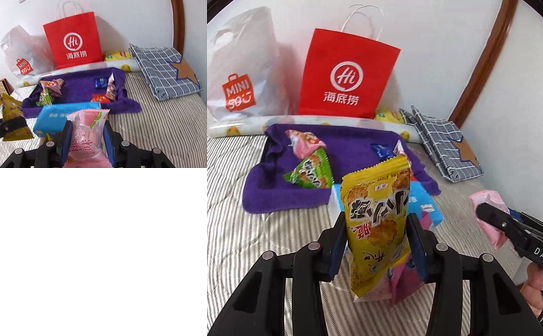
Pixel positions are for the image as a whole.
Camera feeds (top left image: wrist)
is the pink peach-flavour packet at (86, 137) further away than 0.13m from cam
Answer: No.
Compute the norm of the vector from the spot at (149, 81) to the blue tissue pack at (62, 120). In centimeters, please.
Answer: roughly 29.9cm
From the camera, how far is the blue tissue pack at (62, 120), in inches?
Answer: Its depth is about 8.1in.
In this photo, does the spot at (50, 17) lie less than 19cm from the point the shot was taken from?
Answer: No.
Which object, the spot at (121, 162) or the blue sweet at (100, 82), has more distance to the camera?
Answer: The blue sweet at (100, 82) is farther.
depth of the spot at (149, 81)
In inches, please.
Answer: Roughly 13.8in.
